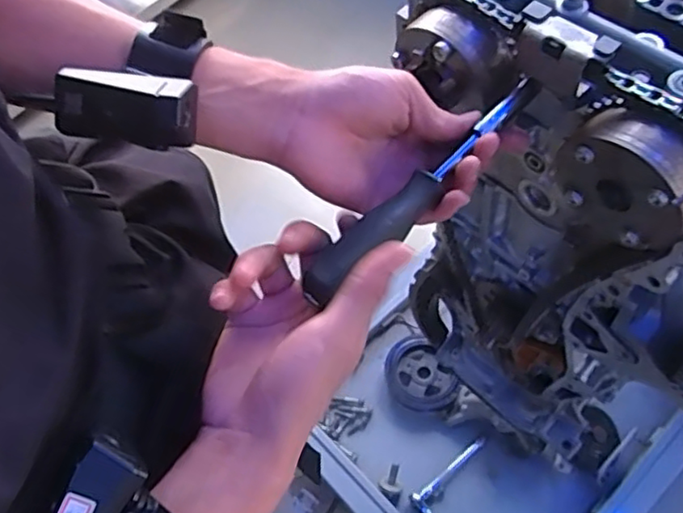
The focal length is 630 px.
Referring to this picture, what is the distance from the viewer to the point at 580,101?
1.204 feet

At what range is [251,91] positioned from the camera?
345mm

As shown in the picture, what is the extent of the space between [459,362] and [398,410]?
34.1 cm

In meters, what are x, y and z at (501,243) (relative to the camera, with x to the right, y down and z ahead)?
(0.156, -0.012, 0.611)

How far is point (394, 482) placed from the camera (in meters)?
1.065

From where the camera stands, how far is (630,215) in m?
0.357

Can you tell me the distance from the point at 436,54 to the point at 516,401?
546 millimetres

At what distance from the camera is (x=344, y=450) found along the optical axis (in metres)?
1.107

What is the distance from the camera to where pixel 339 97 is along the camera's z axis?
1.131ft

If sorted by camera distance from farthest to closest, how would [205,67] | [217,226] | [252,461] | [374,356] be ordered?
[374,356], [217,226], [205,67], [252,461]

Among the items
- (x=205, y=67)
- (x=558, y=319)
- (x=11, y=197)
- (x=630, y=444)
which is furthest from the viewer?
(x=630, y=444)

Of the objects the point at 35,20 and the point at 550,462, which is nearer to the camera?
the point at 35,20

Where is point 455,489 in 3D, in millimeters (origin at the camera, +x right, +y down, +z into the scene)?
(193, 395, 1067)

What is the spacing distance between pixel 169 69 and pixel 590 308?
0.401 meters

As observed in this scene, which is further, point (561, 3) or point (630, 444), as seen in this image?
point (630, 444)

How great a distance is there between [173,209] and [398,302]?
835 mm

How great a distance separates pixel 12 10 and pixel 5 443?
22.1 cm

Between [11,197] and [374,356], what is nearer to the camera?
[11,197]

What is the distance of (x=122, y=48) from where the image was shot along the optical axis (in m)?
0.340

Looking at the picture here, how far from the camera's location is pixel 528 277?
604mm

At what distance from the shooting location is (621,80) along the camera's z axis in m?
0.341

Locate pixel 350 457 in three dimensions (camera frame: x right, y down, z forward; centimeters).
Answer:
(1.5, 35.0, 109.6)

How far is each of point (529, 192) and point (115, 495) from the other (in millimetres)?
364
